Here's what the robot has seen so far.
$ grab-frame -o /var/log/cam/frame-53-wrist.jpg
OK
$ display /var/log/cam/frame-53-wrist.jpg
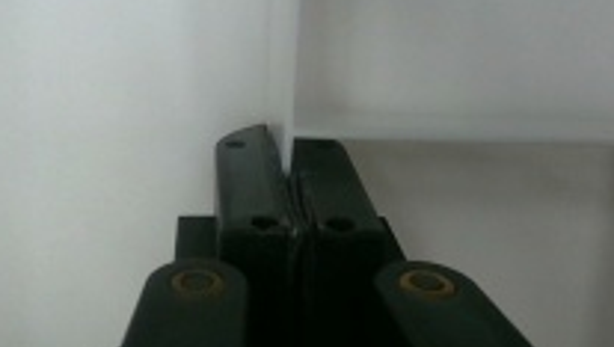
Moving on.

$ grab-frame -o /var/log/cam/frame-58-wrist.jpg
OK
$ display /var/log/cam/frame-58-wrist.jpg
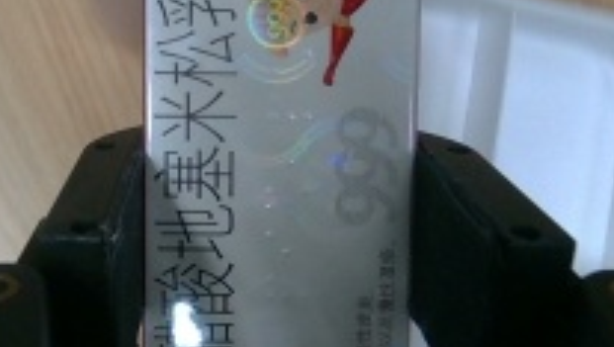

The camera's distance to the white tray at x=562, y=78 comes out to 305 millimeters.
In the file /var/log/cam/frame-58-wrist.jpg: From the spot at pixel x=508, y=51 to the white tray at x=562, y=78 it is 28 millimeters.
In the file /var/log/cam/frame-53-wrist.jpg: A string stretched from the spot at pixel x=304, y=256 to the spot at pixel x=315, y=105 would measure 98 millimeters.
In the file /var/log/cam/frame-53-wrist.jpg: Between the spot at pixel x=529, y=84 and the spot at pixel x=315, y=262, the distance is 125 millimeters.
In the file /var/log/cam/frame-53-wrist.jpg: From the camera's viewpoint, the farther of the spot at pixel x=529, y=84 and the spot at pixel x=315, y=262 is the spot at pixel x=529, y=84.
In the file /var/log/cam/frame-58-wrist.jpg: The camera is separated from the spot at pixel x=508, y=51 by 297 millimeters.
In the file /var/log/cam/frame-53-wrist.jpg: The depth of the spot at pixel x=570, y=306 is 203 millimeters.
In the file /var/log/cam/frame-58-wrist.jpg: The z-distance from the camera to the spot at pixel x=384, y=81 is 84 millimeters.
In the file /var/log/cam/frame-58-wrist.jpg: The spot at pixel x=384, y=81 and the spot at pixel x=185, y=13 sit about 27 millimeters from each other.
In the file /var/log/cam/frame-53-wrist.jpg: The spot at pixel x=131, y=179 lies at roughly 179 millimeters from the camera.
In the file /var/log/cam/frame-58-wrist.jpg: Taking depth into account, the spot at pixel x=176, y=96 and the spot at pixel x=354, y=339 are 39 millimeters apart.
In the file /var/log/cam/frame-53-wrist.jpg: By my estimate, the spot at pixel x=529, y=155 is 192 millimeters from the camera.
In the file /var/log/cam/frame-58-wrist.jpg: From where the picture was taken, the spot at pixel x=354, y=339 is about 87 millimeters away.
